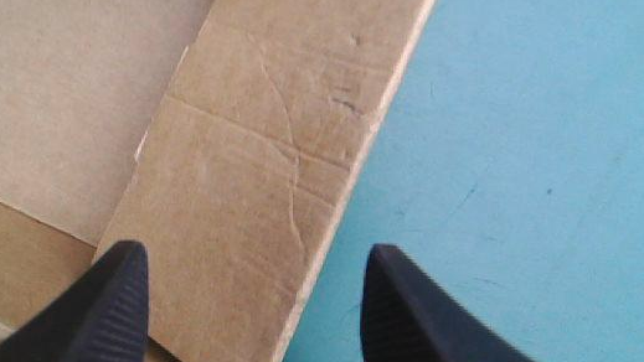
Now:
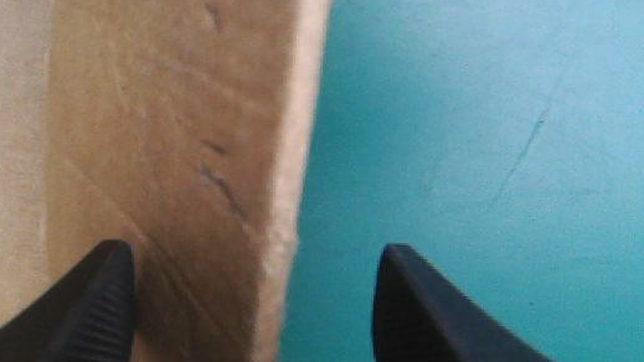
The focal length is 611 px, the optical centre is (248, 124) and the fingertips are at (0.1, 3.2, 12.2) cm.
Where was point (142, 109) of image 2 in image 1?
[282, 76]
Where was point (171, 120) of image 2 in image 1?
[309, 80]
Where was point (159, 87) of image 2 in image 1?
[302, 66]
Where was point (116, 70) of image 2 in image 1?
[262, 58]
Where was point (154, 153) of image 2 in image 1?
[288, 95]
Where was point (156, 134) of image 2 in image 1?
[294, 87]
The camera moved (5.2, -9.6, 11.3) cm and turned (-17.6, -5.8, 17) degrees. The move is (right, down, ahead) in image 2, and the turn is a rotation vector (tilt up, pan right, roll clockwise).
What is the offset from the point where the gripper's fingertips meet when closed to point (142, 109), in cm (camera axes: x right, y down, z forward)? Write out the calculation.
Match in image 1: (282, 76)
Lens distortion: small
With the camera's turn undone = (282, 76) rotated by (17.6, 5.8, -17) degrees = (303, -141)
Shift in y = -141 - 109 = -250 px
Pixels from centre = -141 - 124 = -265 px
Depth = (focal length × move down - pixels from centre × move ahead) / shift = (611 × (-9.6) - (-265) × 11.3) / (-250) = (-5865.6 - (-2994.5)) / (-250) = -2871.1 / (-250) = 11.5 cm
Right of the camera = (x - centre x) × depth / focal length = (142 - 248) × 11.5 / 611 = -2.0 cm
Down from the camera = (y - centre y) × depth / focal length = (109 - 124) × 11.5 / 611 = -0.3 cm
Offset = (right, down, depth) - fingertips = (-2.0, -0.3, 11.5) - (0.1, 3.2, 12.2) = (-2.1, -3.5, -0.7) cm
Between the fingers? no
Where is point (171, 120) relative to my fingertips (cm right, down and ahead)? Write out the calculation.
Match in image 1: (309, 80)
Lens distortion: small
With the camera's turn undone = (309, 80) rotated by (17.6, 5.8, -17) degrees = (332, -147)
Shift in y = -147 - 120 = -267 px
Pixels from centre = -147 - 124 = -271 px
Depth = (focal length × move down - pixels from centre × move ahead) / shift = (611 × (-9.6) - (-271) × 11.3) / (-267) = (-5865.6 - (-3062.3)) / (-267) = -2803.3 / (-267) = 10.5 cm
Right of the camera = (x - centre x) × depth / focal length = (171 - 248) × 10.5 / 611 = -1.3 cm
Down from the camera = (y - centre y) × depth / focal length = (120 - 124) × 10.5 / 611 = -0.1 cm
Offset = (right, down, depth) - fingertips = (-1.3, -0.1, 10.5) - (0.1, 3.2, 12.2) = (-1.4, -3.3, -1.7) cm
Between the fingers? no
